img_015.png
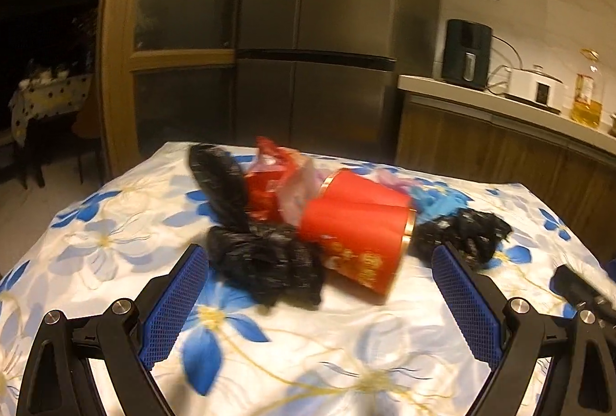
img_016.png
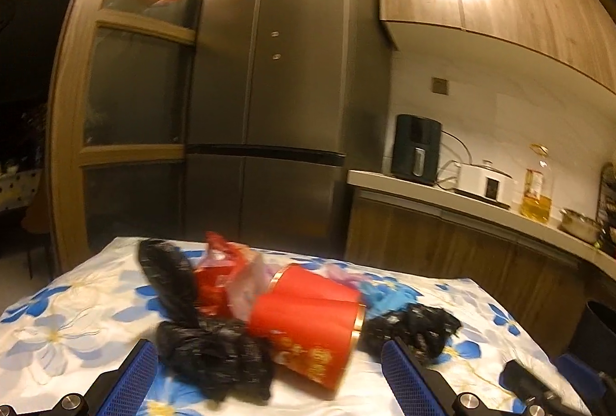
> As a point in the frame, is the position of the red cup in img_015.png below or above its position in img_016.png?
above
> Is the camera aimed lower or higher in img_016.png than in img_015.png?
higher
